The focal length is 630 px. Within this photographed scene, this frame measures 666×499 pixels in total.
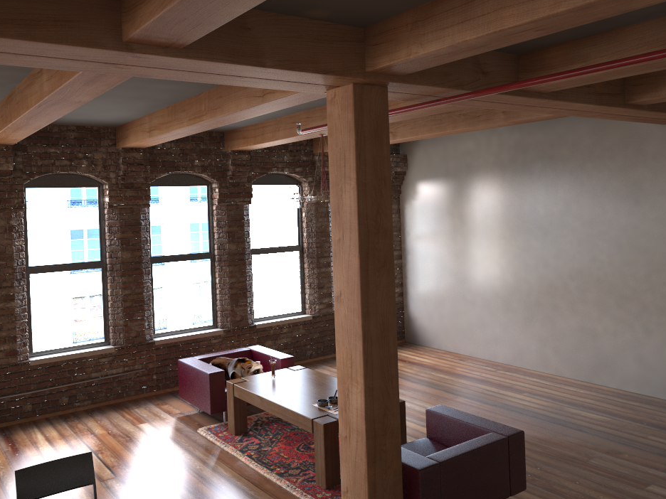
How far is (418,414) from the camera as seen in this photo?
702 cm

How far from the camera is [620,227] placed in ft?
24.4

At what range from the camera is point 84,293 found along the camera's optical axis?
7.77 meters

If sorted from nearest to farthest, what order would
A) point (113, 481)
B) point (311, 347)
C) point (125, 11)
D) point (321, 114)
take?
1. point (125, 11)
2. point (113, 481)
3. point (321, 114)
4. point (311, 347)

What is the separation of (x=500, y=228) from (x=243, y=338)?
392cm

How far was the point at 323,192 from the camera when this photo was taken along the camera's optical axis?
6636mm

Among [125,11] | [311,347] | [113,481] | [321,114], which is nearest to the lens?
[125,11]

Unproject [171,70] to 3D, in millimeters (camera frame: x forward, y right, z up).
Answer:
(3354, -875, 966)

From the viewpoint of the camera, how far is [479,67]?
4.37m

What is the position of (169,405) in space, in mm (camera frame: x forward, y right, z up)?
(7686, -1958, -1867)

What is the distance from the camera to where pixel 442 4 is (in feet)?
10.6

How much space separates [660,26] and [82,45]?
130 inches

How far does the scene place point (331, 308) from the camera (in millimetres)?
9771

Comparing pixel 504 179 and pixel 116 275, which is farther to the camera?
pixel 504 179

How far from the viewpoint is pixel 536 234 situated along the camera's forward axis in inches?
331

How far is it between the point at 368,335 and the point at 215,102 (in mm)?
2617

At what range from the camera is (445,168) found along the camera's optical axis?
31.6ft

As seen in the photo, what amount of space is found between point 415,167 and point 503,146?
1.79 metres

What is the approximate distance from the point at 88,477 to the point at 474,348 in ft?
22.3

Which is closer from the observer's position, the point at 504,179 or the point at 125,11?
the point at 125,11

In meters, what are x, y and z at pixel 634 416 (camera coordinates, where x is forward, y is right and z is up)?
(6.71, 3.15, -1.74)

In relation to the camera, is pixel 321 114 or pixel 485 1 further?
pixel 321 114

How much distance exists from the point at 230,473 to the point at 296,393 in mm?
918
